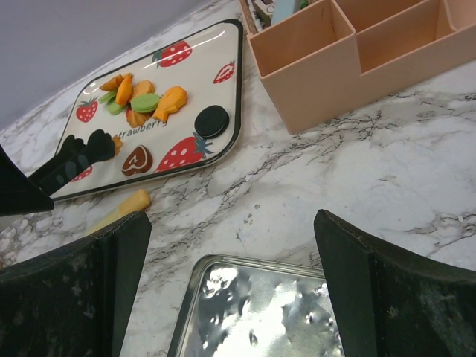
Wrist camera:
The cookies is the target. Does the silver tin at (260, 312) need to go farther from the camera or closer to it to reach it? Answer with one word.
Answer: farther
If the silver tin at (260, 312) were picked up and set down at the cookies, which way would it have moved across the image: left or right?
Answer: left
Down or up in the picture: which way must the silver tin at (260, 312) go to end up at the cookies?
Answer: up
